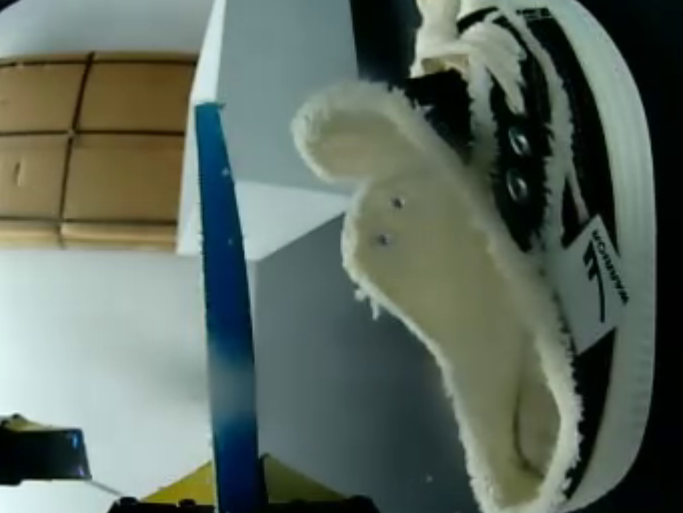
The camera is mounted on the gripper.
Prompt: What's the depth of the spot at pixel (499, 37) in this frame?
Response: approximately 14.0 centimetres

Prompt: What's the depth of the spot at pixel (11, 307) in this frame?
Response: approximately 118.6 centimetres

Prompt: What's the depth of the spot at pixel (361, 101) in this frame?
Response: approximately 11.4 centimetres

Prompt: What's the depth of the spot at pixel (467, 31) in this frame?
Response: approximately 14.7 centimetres

